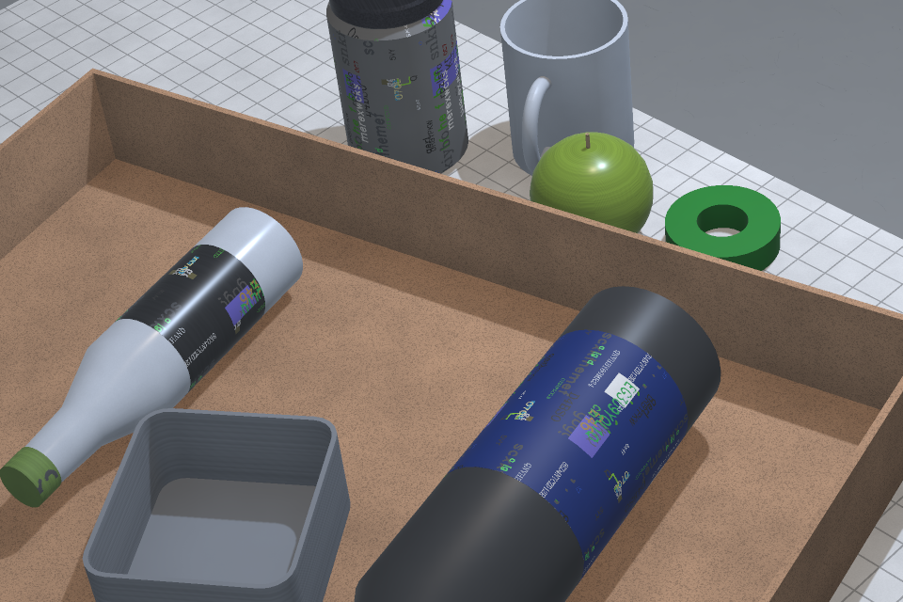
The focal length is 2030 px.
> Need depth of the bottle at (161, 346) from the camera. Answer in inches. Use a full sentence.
Measured from the camera, the bottle at (161, 346) is 46.2 inches away.
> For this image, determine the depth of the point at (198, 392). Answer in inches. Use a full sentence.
The point at (198, 392) is at a depth of 48.0 inches.
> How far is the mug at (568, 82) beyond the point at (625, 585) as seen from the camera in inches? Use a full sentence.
From the camera, the mug at (568, 82) is more distant than the point at (625, 585) by 8.5 inches.
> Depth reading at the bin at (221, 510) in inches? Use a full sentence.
Looking through the camera, the bin at (221, 510) is about 44.8 inches away.
